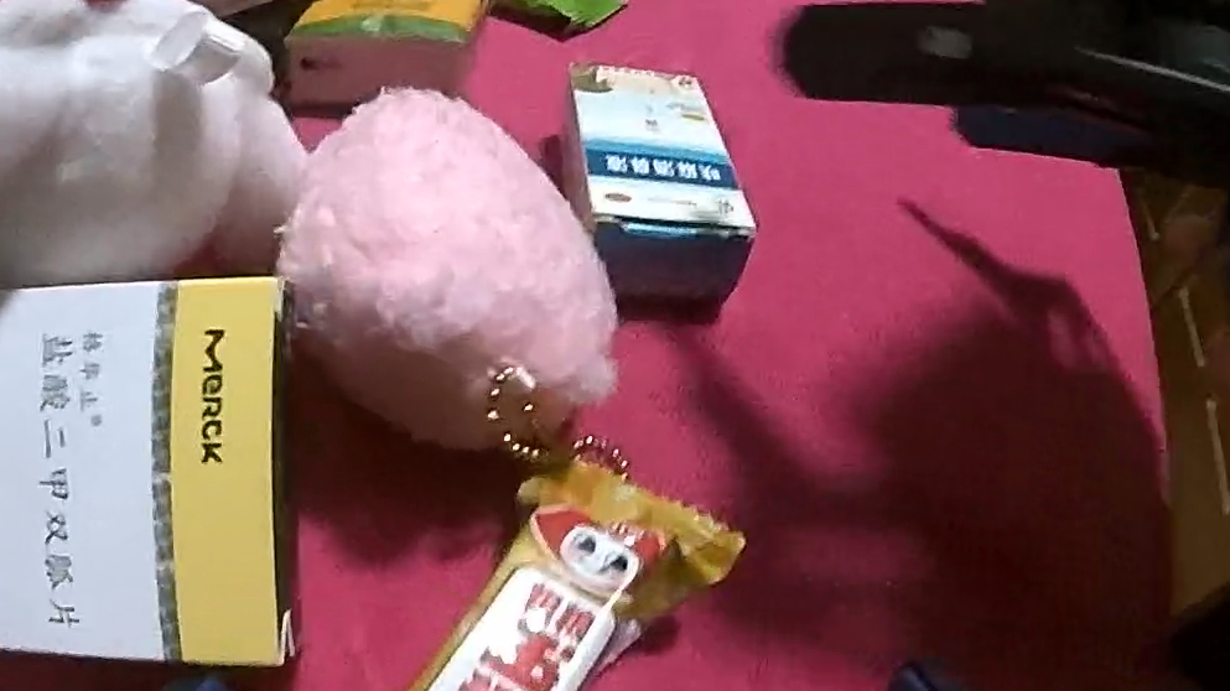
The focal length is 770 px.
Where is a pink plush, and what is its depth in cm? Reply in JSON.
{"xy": [435, 259], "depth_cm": 11.0}
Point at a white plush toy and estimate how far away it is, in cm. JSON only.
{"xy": [77, 125], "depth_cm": 8.9}
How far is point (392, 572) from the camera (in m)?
0.135
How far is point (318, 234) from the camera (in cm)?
11.2
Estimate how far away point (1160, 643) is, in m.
0.151
